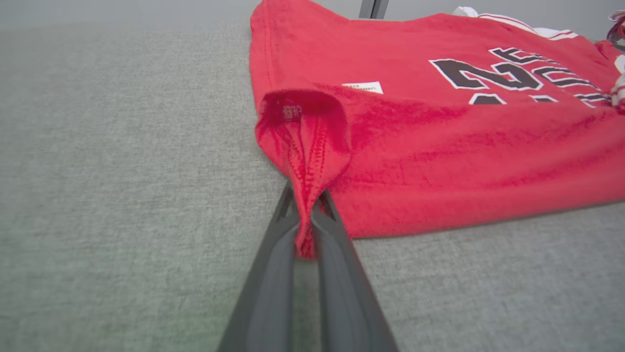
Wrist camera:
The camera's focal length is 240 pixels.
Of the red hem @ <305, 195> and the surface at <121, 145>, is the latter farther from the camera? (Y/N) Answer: Y
